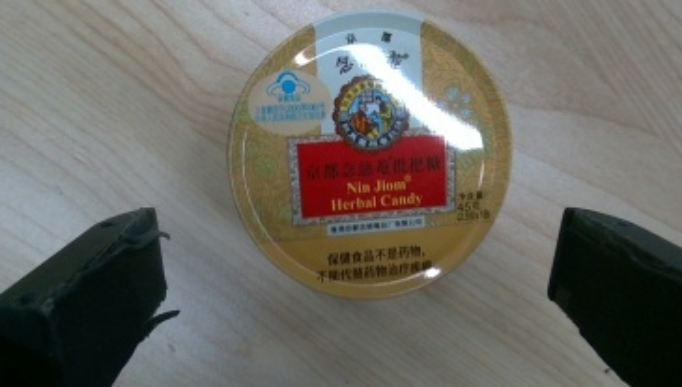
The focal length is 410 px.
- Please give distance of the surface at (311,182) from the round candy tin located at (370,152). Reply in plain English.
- They're about 16 mm apart.
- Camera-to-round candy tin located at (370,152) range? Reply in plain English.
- The depth is 97 mm.
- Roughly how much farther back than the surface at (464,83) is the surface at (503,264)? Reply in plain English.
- 36 mm.
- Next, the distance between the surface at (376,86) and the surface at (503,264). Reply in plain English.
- My estimate is 75 mm.
